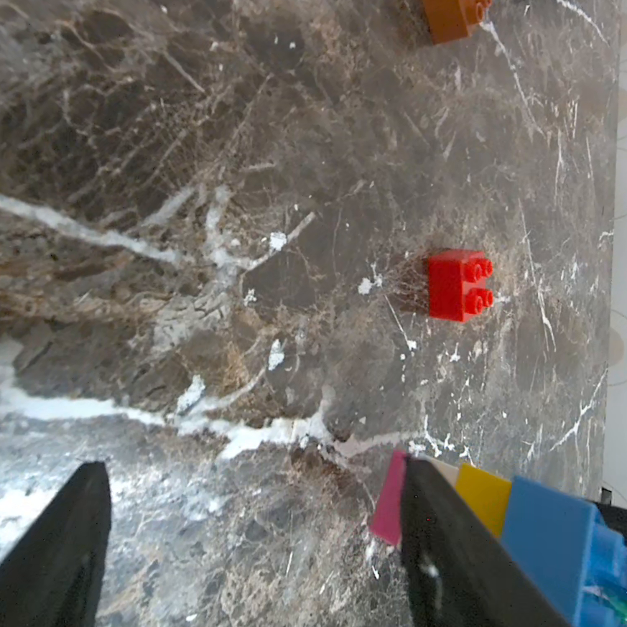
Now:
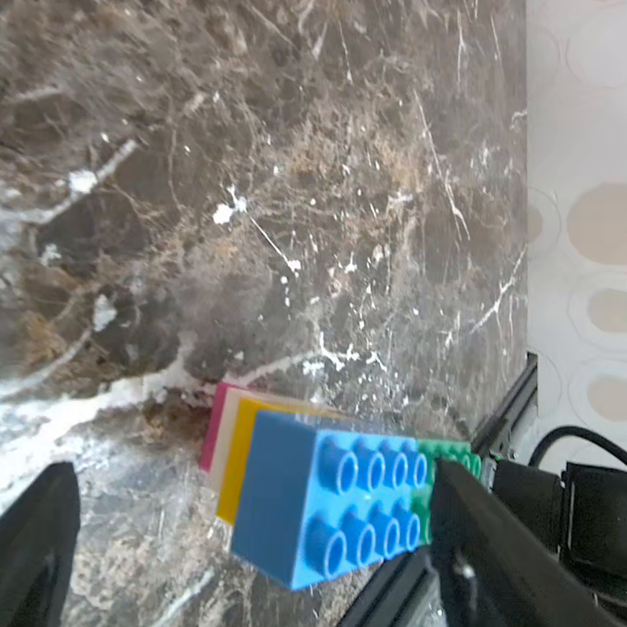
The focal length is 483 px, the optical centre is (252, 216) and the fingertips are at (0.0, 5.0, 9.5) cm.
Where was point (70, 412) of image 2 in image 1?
[243, 438]
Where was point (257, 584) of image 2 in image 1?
out of view
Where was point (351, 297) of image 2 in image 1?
[453, 387]
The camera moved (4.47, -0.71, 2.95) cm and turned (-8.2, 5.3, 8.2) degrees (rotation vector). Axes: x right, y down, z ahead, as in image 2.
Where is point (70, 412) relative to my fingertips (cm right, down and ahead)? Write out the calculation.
Match in image 1: (243, 438)
Lens distortion: small
Without the rotation = (243, 438) rotated by (8.2, -5.3, -8.2) degrees = (225, 362)
Parallax in x = 225 − 70 = 155 px
Pixels from centre = 225 − 252 = -27 px
Depth = (focal length × move right − pixels from centre × move ahead) / parallax = (483 × 4.47 − (-27) × 2.95) / 155 = (2159.01 − (-79.65)) / 155 = 2238.66 / 155 = 14.4 cm
Right of the camera ≈ -5.5 cm
Down from the camera ≈ 5.5 cm
From the fingertips = (right, down, depth) − fingertips = (-5.5, 5.5, 14.4) − (0.0, 5.0, 9.5) = (-5.5, 0.5, 4.9) cm
Between the fingers? no
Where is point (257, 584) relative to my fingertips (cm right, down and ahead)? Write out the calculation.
Match in image 1: out of view, so can't triangulate
Depth ≈ 21.6 cm
Right of the camera ≈ 0.3 cm
Down from the camera ≈ 15.5 cm
From the fingertips = (right, down, depth) − fingertips = (0.3, 15.5, 21.6) − (0.0, 5.0, 9.5) = (0.3, 10.5, 12.1) cm
Between the fingers? no
